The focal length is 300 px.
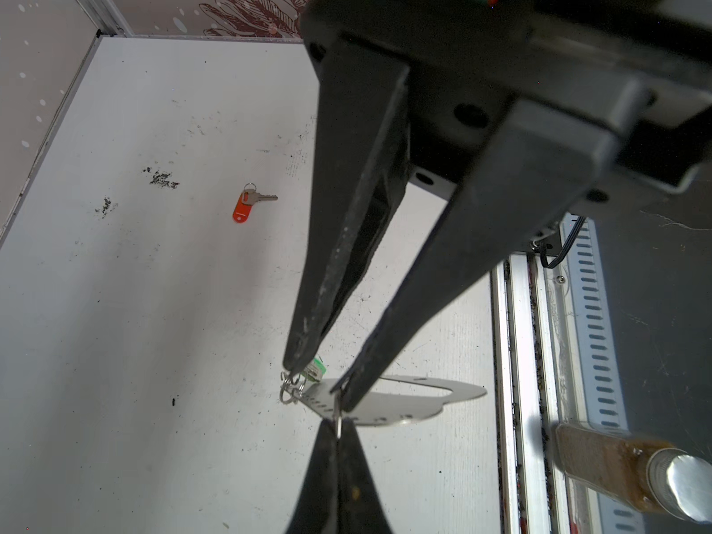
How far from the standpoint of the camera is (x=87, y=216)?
42.7 cm

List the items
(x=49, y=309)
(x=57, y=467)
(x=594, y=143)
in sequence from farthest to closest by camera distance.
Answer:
(x=49, y=309) > (x=57, y=467) > (x=594, y=143)

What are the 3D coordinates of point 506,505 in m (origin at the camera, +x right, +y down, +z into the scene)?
(0.156, 0.234, 0.333)

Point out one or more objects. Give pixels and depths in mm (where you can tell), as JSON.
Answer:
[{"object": "capped bottle", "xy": [649, 472], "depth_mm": 247}, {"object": "keyring", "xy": [399, 402]}, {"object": "green-tagged key", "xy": [317, 368]}, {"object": "red-tagged key", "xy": [245, 206], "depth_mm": 431}]

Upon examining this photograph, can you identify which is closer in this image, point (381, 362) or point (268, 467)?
point (381, 362)

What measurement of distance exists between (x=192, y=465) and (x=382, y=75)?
0.418 meters

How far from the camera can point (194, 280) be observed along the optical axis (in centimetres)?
39.9

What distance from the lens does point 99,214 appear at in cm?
42.8

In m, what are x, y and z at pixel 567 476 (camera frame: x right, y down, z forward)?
(0.221, 0.207, 0.339)

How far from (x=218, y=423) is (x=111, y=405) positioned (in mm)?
138

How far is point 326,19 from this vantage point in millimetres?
66

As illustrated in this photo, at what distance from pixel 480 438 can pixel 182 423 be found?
34.7 cm

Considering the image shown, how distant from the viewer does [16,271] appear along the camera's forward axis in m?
0.400

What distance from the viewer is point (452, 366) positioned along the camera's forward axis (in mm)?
373

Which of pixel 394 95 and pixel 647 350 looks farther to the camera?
pixel 647 350

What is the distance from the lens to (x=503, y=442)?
1.159ft

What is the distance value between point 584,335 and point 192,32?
840 mm

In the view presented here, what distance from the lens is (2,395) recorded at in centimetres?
35.2
